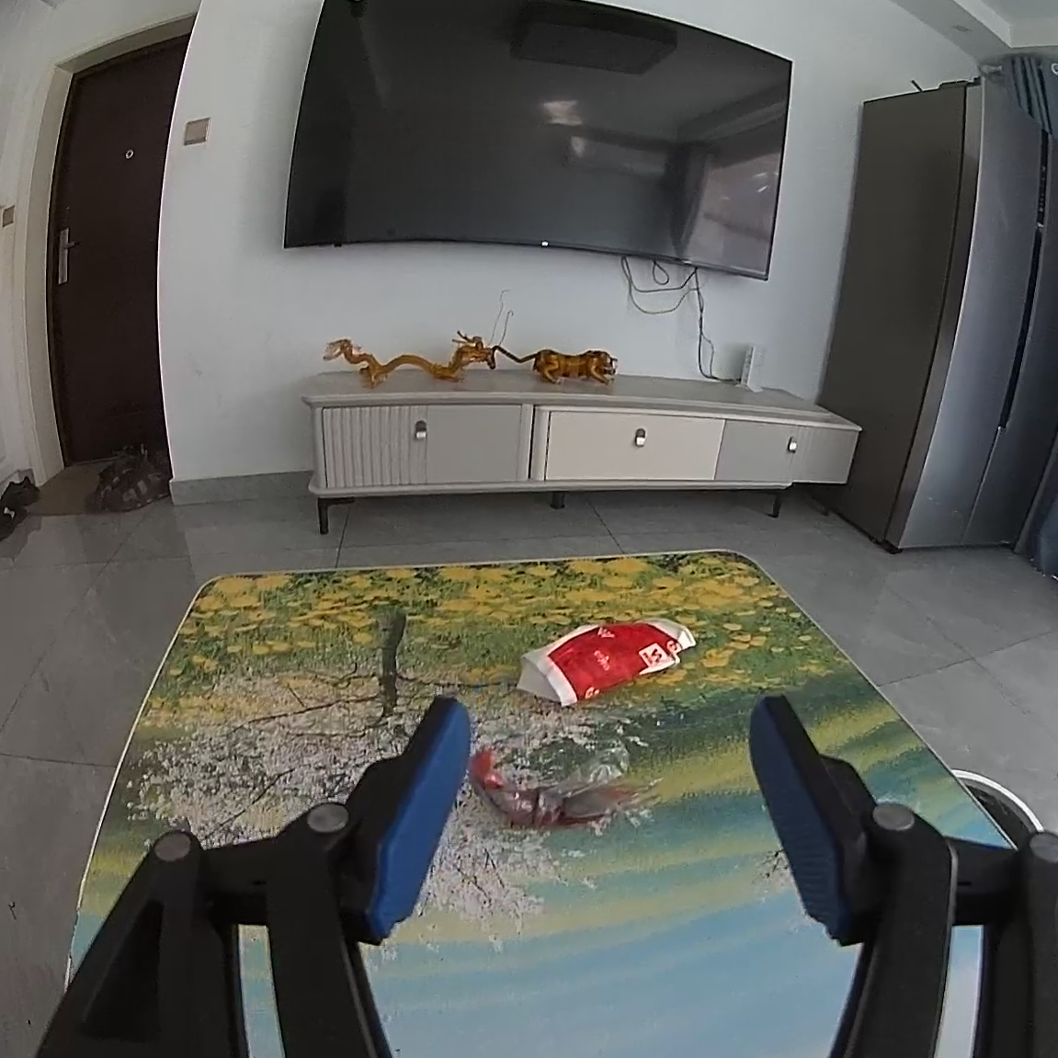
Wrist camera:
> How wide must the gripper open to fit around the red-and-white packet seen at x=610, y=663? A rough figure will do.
50 millimeters
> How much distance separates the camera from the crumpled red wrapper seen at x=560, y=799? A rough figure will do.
324 millimeters
